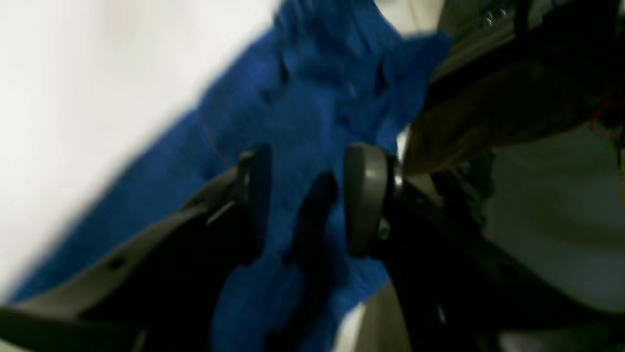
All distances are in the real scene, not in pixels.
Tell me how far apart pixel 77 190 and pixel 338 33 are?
207 millimetres

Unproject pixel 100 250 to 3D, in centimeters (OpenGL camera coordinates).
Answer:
(-9.3, -3.1, -11.2)

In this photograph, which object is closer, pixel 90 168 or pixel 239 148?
pixel 90 168

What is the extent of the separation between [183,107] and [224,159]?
3.5cm

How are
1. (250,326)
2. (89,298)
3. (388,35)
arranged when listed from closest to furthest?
1. (89,298)
2. (250,326)
3. (388,35)

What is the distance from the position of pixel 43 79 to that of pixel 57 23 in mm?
30

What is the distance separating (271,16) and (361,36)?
8.7cm

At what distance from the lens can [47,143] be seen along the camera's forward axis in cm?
10.9

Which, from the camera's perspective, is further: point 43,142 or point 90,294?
point 43,142

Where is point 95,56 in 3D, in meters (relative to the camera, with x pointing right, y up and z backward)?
(-0.106, 0.058, -0.125)

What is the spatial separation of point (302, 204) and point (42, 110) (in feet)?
0.421

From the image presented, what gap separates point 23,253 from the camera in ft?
0.324

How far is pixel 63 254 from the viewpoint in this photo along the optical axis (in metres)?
0.105

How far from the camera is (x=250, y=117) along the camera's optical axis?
0.535 ft

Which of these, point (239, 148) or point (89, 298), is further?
point (239, 148)

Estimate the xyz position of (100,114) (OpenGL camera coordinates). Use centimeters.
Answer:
(-10.1, 3.0, -12.2)

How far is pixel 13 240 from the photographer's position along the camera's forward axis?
98 mm

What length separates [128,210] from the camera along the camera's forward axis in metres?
0.121

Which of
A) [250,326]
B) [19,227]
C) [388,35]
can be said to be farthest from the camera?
[388,35]

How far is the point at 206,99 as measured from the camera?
0.501ft

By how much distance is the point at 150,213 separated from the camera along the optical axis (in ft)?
0.415

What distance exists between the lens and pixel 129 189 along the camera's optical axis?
12.3cm
